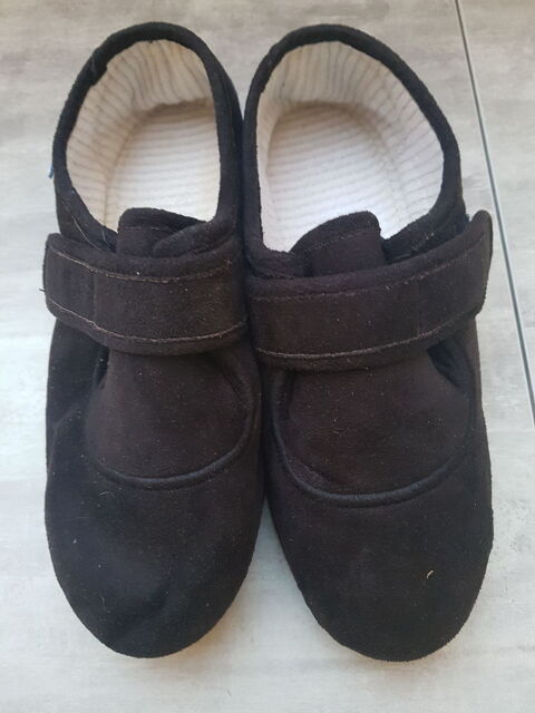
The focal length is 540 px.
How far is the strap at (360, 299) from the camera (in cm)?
21.9
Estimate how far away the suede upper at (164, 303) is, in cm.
23.0
